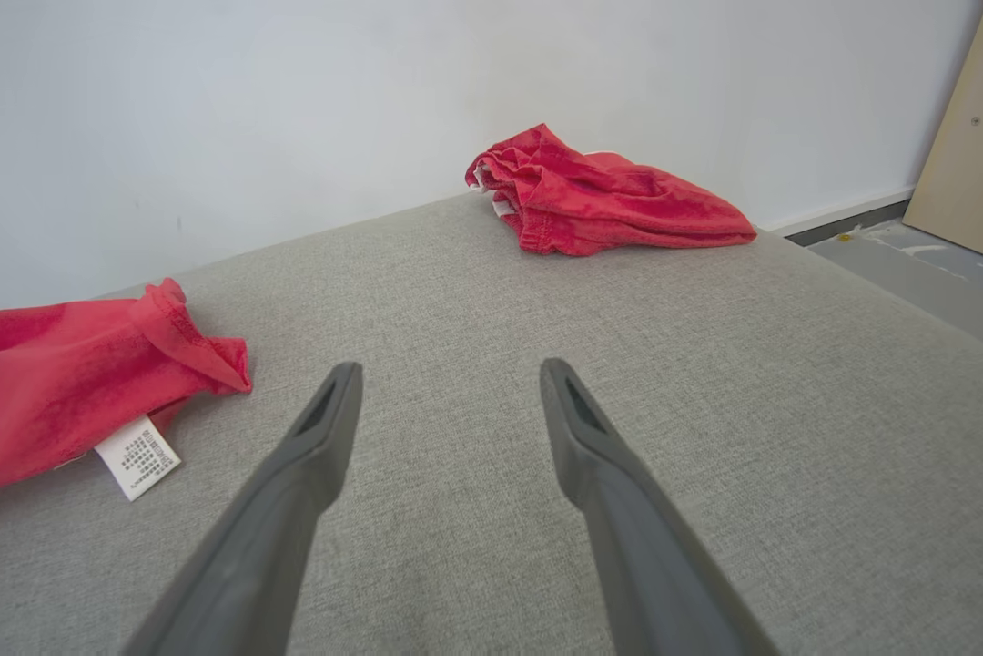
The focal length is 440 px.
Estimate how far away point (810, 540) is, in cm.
14.6
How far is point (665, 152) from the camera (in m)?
0.652
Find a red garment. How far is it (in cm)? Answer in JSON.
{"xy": [585, 203], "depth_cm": 27.5}
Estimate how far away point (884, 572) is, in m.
0.135
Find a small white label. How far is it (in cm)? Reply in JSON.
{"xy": [140, 458], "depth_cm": 19.8}
